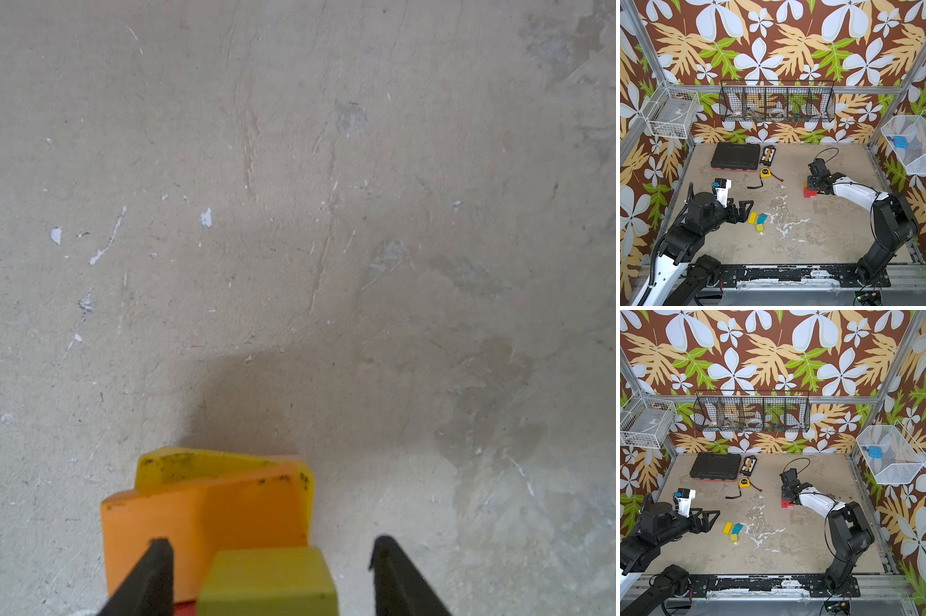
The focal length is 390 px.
the orange block at (203, 522) offset from fingertips along pointing direction: 0.016 meters
the orange block at (203, 522) side relative to gripper (left/right): Left
gripper tip distance to the lime block at (266, 614): 0.016 meters
